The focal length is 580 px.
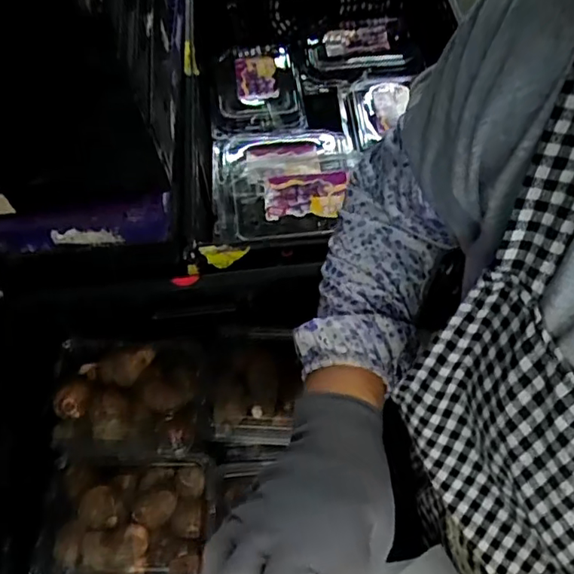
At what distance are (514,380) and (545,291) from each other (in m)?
0.042

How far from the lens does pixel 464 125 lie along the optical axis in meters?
0.277

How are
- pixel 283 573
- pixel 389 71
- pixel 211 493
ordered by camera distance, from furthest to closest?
pixel 389 71, pixel 211 493, pixel 283 573

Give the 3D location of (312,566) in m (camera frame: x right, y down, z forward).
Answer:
(0.012, 0.134, 0.277)

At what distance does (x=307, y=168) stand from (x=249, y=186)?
0.084 metres

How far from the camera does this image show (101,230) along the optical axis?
58.6 cm

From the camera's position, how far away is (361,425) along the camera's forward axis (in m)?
0.347

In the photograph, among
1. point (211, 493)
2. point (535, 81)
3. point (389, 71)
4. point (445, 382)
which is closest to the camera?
point (535, 81)

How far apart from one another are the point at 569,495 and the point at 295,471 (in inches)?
5.36

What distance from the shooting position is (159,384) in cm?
66.6

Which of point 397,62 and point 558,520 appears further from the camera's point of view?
point 397,62

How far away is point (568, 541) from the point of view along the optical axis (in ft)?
0.823

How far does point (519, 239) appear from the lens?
9.94 inches

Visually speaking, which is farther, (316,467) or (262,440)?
(262,440)

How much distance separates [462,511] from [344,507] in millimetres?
81

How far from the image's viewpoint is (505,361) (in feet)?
0.874

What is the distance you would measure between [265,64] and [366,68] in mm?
159

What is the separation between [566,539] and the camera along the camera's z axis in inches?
9.90

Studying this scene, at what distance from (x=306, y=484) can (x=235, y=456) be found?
39.4 centimetres

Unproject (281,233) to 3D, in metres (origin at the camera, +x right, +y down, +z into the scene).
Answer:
(-0.006, -0.062, 0.662)

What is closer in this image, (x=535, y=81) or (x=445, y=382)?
(x=535, y=81)

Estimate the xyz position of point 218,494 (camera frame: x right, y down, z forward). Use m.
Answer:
(-0.072, 0.218, 0.607)

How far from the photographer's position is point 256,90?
896 mm
